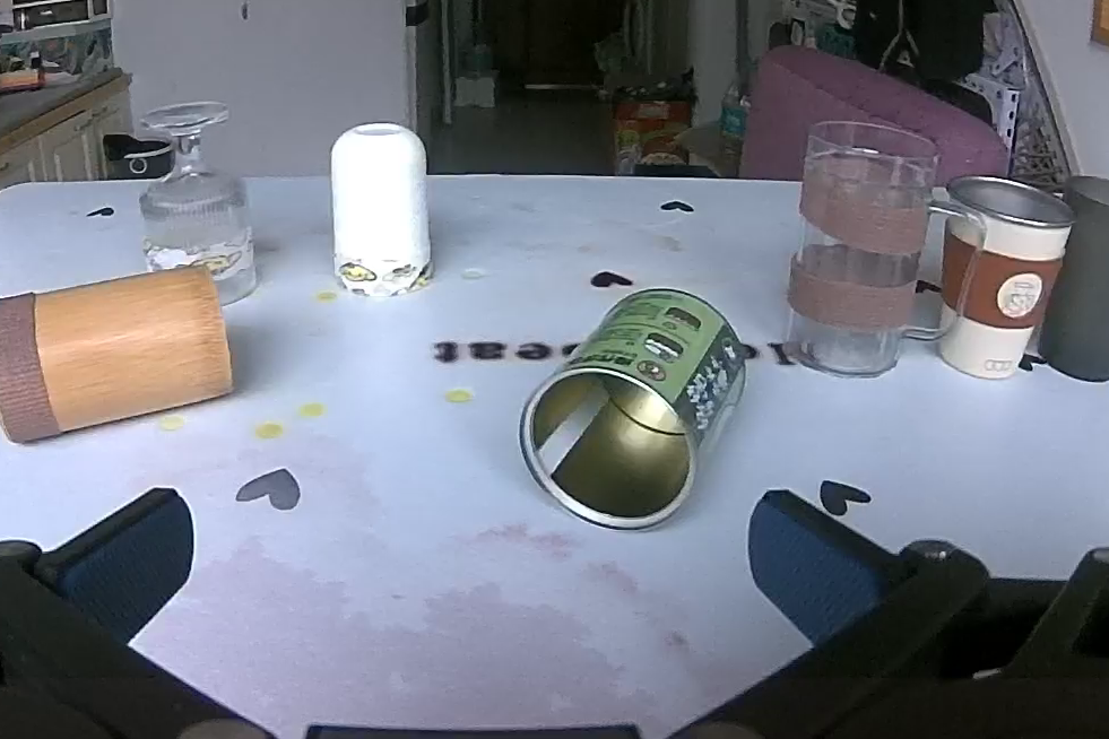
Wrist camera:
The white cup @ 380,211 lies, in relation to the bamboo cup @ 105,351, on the right side of it in the image.
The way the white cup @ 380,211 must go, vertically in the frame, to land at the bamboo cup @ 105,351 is down.
